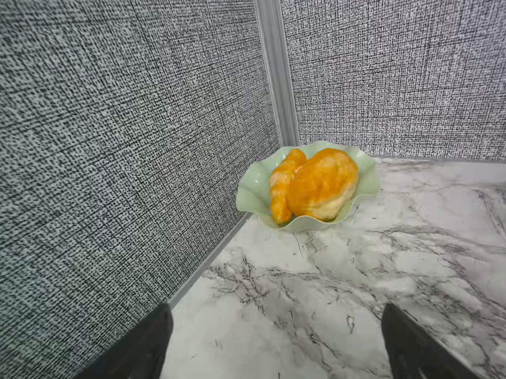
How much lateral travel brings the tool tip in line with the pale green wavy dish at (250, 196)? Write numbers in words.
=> Left by three centimetres
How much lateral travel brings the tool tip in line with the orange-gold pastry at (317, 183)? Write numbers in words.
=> Right by six centimetres
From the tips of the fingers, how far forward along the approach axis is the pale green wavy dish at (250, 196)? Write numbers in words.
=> Twenty-four centimetres
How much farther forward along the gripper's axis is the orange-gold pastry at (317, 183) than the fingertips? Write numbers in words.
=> Eighteen centimetres
